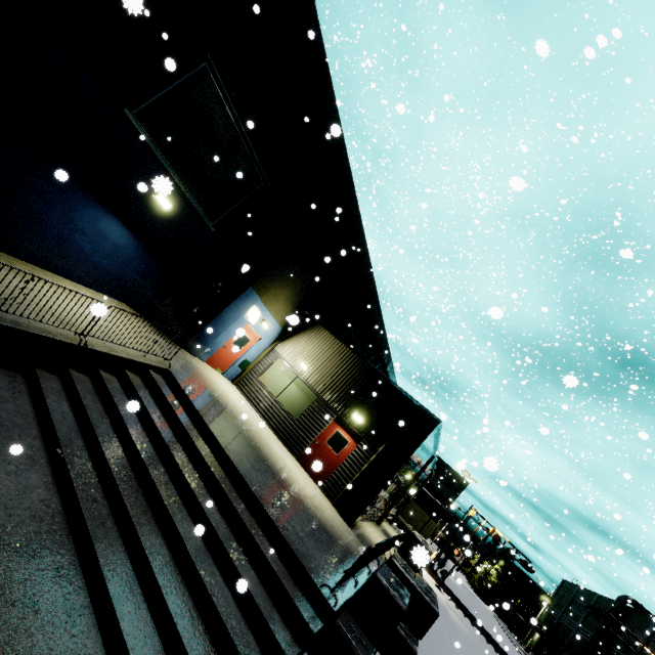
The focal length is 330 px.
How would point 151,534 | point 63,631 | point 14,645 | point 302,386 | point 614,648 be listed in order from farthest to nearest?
point 614,648
point 302,386
point 151,534
point 63,631
point 14,645

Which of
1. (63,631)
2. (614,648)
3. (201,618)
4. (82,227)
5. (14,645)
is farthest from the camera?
(614,648)

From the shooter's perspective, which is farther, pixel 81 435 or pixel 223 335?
pixel 223 335

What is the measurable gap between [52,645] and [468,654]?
85.3 ft

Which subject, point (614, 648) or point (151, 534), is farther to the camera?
point (614, 648)

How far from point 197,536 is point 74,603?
69.8 inches

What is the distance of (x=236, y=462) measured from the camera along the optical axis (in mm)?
7215

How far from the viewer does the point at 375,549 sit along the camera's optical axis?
7207 mm

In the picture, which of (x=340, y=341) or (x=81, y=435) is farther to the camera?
(x=340, y=341)

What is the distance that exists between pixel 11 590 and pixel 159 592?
1577 millimetres

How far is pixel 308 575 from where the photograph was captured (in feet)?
18.6

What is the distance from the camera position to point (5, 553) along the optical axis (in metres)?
3.65

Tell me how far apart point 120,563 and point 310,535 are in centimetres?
406

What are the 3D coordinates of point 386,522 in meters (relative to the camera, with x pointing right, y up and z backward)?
(4.19, -13.90, -23.34)

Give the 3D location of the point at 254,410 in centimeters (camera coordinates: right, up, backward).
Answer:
(-329, -374, -1470)

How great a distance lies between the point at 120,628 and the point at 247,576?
1.83m

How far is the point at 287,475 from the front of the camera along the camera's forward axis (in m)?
10.1

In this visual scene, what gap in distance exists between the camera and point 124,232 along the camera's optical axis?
30.8 feet

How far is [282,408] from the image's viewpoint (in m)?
14.6

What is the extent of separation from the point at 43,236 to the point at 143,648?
897cm

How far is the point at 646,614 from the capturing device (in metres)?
40.9

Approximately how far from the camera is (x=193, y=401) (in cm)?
818

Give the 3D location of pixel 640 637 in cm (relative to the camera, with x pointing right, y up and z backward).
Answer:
(3783, -3746, -3962)
